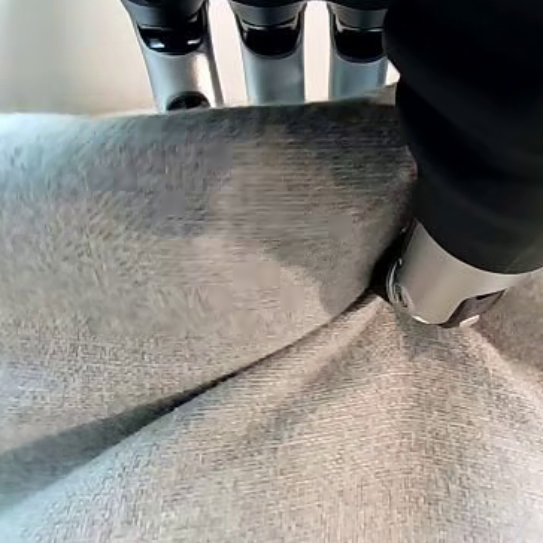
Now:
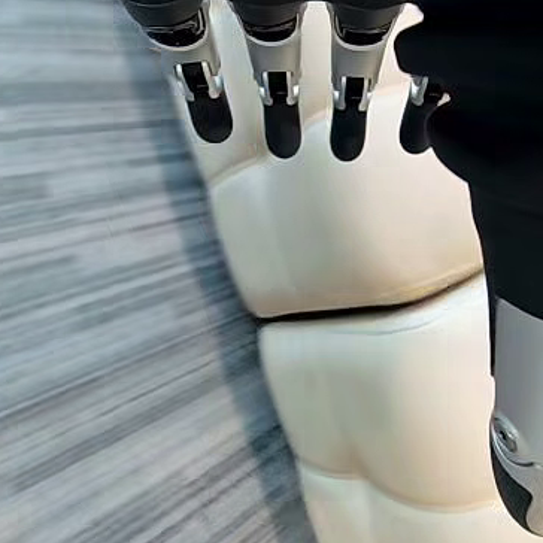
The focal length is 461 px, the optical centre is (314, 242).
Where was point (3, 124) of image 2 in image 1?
out of view
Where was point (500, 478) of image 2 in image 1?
on the gripper
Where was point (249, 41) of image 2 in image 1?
on the gripper
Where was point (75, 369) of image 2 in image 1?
out of view
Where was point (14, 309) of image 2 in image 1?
out of view
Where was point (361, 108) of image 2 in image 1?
moved
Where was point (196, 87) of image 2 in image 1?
on the gripper
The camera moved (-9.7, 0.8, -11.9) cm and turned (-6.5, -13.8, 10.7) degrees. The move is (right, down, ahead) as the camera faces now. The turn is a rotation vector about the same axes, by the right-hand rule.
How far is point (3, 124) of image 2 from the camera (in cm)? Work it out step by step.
In image 1: out of view, so can't triangulate
Depth by eye ≈ 58.2 cm
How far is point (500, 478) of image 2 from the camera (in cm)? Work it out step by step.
In image 1: it moves with the camera, so can't triangulate
Depth by eye ≈ 8.2 cm
